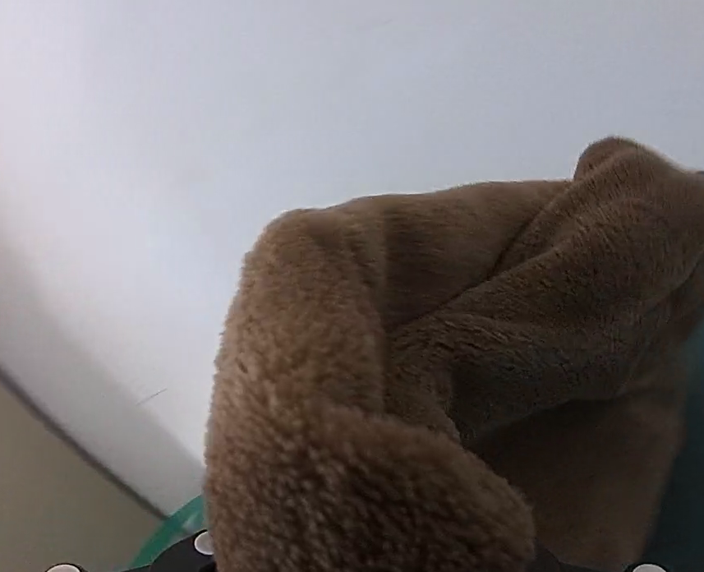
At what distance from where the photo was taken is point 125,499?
1.06m

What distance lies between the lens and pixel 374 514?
0.182ft

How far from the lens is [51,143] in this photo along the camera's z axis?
2.041 ft

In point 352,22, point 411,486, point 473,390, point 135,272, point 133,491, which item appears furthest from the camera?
point 133,491

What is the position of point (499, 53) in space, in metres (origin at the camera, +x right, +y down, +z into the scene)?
(0.141, -0.223, 0.434)

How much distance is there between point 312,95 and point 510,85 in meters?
0.20

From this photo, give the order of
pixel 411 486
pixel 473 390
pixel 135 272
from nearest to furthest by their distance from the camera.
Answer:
1. pixel 411 486
2. pixel 473 390
3. pixel 135 272

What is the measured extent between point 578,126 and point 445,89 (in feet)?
0.46

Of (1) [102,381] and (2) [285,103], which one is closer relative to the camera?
(2) [285,103]

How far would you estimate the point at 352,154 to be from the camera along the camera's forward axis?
53.8cm

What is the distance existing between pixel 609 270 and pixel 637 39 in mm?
409

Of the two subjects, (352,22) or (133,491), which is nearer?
(352,22)

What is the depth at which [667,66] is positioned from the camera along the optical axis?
1.271 ft

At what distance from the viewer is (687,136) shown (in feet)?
1.37

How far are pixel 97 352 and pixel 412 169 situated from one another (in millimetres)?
694

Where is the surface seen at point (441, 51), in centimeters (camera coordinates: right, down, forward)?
(8.7, -22.7, 44.7)

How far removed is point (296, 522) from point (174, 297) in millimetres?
726

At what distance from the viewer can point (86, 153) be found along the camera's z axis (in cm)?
62.0

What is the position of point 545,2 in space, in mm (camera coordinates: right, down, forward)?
(179, -263, 390)

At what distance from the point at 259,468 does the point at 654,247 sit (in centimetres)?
11.1

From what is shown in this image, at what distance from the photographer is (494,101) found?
0.46 m

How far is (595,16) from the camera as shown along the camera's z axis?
38.3 cm
